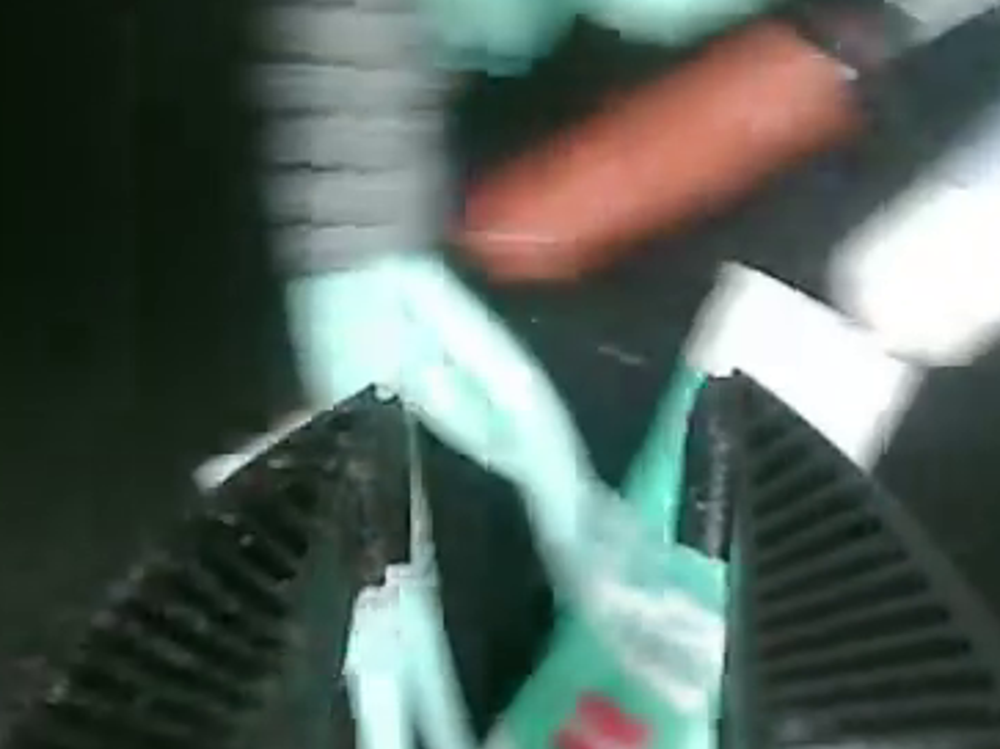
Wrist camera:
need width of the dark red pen ~0.017 m
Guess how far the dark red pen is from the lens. ~0.143 m
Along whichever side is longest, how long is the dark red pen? ~0.049 m
